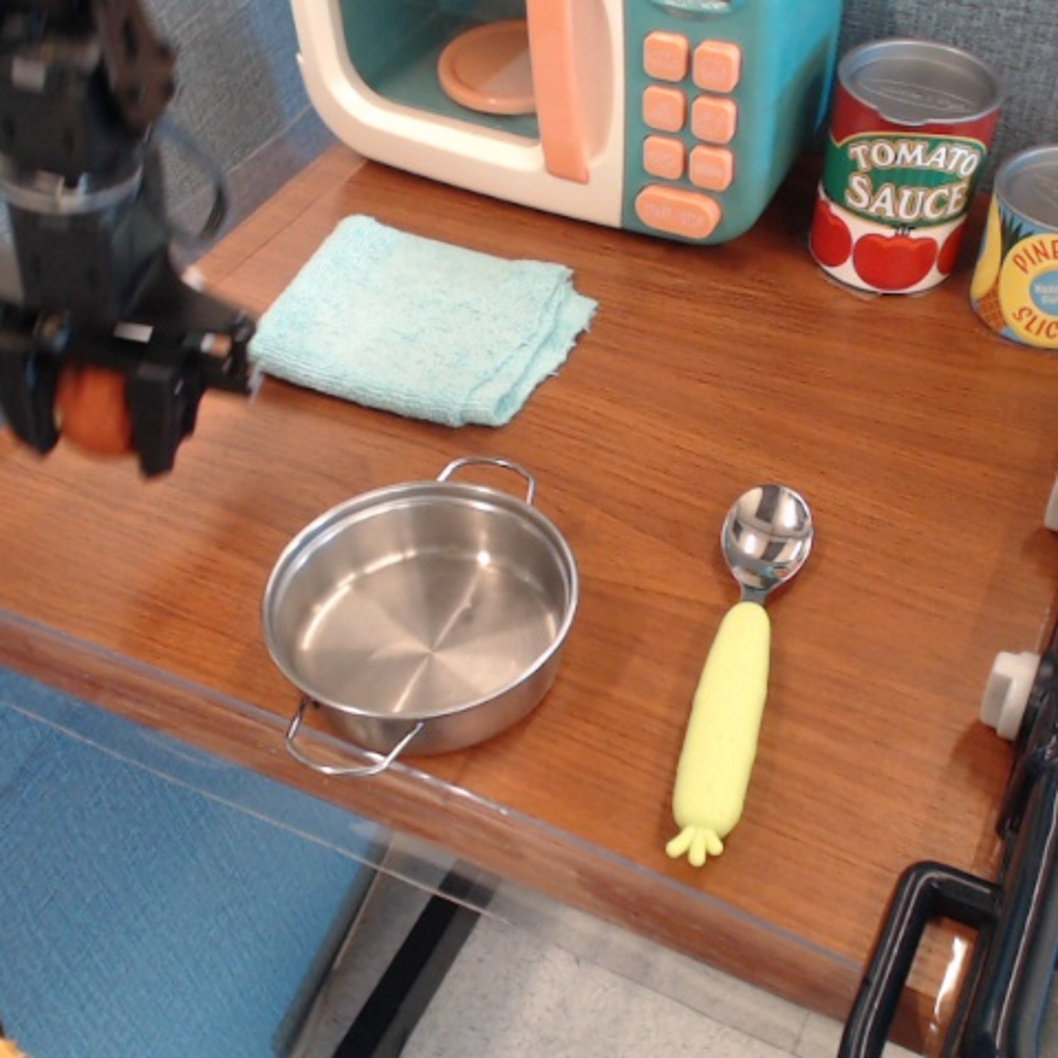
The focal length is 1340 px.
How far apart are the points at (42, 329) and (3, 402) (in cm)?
2.9
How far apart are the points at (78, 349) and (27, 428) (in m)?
0.037
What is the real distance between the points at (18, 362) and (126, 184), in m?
0.079
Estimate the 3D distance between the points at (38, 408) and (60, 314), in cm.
5.2
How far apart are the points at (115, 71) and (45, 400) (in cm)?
13.9
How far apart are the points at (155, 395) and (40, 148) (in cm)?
8.5
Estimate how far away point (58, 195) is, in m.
0.371
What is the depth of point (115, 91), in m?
0.356
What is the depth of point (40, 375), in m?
0.440
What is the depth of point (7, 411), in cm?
43.6
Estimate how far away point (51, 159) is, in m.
0.368
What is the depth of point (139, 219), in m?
0.409
